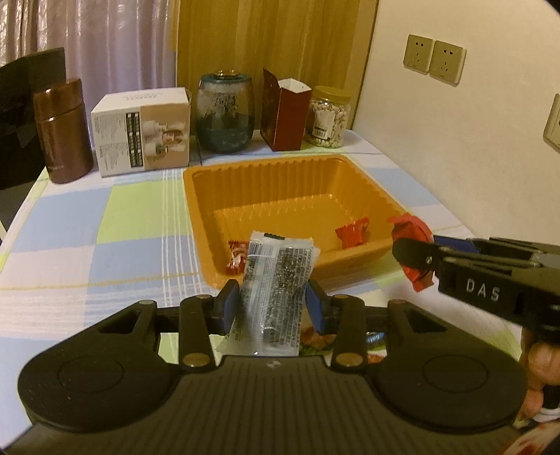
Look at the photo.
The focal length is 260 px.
Q: farther from camera: the spot at (183, 126) or the spot at (469, 294)?
(a) the spot at (469, 294) (b) the spot at (183, 126)
A: b
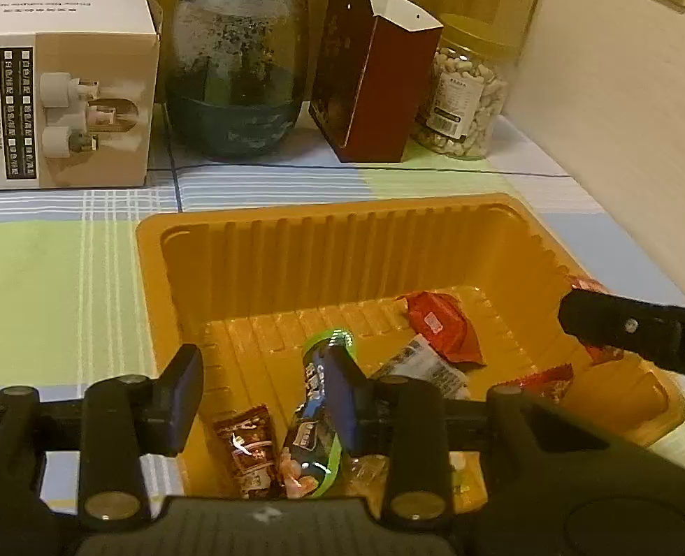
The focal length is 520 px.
Q: farther from camera: the spot at (644, 31) or the spot at (35, 97)?
(a) the spot at (35, 97) (b) the spot at (644, 31)
A: b
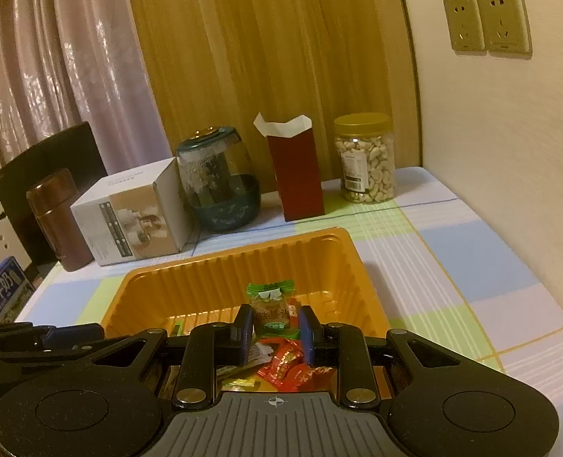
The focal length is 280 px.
Q: farther from camera: the spot at (318, 183) or the spot at (300, 388)?
(a) the spot at (318, 183) (b) the spot at (300, 388)
A: a
